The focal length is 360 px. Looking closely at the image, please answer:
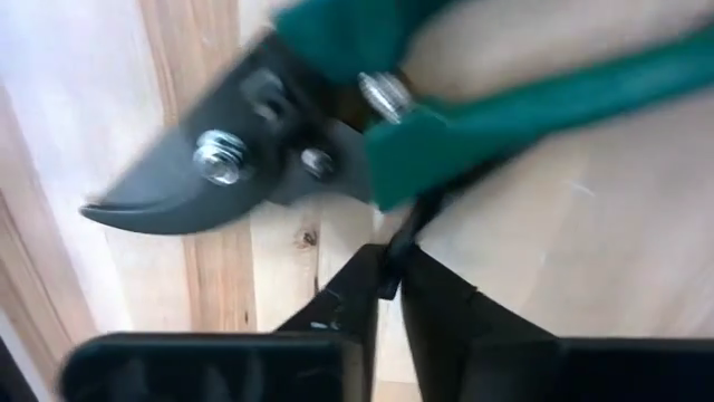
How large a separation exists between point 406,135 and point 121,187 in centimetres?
7.4

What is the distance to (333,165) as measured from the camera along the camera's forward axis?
88mm

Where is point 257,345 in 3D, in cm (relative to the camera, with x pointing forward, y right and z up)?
(3.4, -1.0, -1.4)

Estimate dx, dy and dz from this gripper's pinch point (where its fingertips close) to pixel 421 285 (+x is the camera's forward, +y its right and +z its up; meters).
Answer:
(-0.029, 0.004, 0.001)

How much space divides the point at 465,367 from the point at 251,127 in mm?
65

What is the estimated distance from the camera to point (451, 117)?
0.081 metres

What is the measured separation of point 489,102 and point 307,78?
41 mm

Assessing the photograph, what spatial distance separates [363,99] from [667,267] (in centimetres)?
9.2

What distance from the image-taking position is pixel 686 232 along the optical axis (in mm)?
89

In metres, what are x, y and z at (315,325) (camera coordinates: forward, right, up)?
(0.061, -0.007, -0.021)

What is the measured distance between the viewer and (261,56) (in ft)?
0.245

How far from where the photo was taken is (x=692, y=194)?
0.085 meters

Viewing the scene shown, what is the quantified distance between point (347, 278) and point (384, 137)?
0.033 metres

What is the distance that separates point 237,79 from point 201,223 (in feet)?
0.138

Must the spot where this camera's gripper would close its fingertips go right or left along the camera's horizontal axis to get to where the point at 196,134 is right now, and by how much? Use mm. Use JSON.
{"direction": "left", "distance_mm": 47}

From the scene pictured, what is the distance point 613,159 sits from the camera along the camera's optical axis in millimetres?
90

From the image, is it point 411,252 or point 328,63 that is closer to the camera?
point 328,63

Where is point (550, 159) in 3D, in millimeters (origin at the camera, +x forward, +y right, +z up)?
(94, 50, 12)

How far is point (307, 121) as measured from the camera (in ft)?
0.269

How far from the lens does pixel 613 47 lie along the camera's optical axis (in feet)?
0.253

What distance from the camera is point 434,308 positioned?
0.071m

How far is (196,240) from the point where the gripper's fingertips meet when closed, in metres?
0.064
